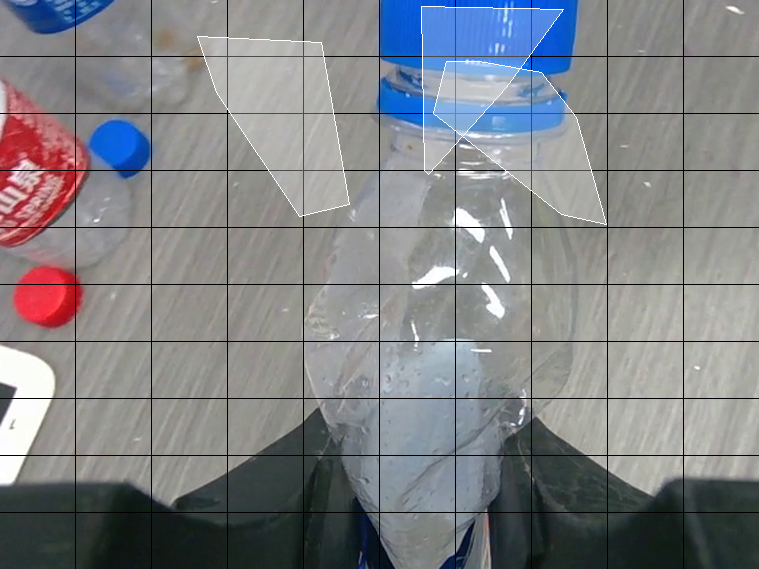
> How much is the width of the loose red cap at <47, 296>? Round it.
3cm
